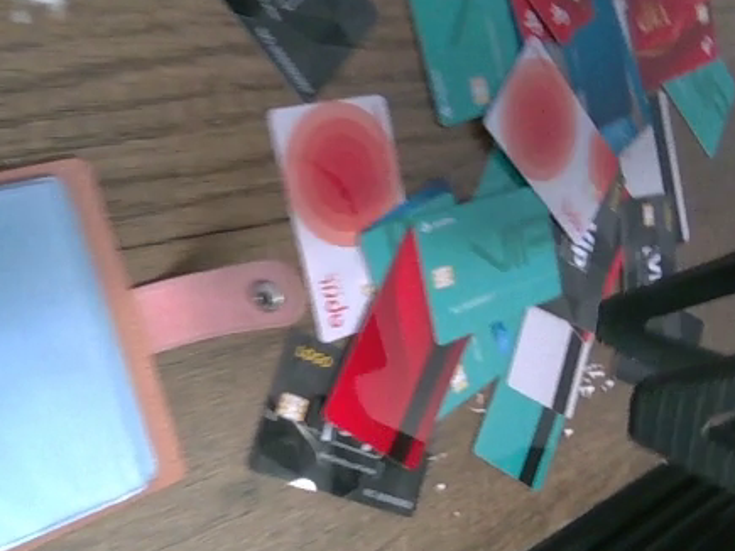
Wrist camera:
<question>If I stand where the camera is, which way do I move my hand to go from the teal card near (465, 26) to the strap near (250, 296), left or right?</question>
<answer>left</answer>
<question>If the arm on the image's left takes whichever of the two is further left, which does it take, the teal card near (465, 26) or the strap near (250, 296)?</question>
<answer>the strap</answer>
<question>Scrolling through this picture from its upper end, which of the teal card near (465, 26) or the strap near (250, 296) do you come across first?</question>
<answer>the teal card</answer>
